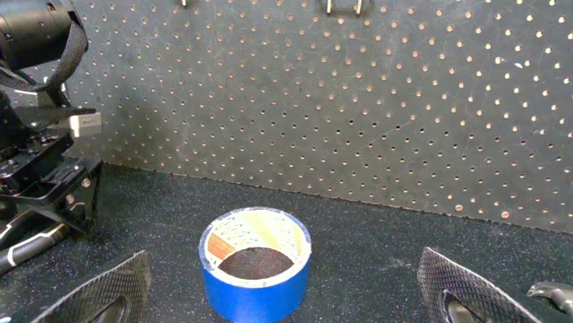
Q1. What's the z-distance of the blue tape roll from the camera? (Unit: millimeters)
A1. Around 223 mm.

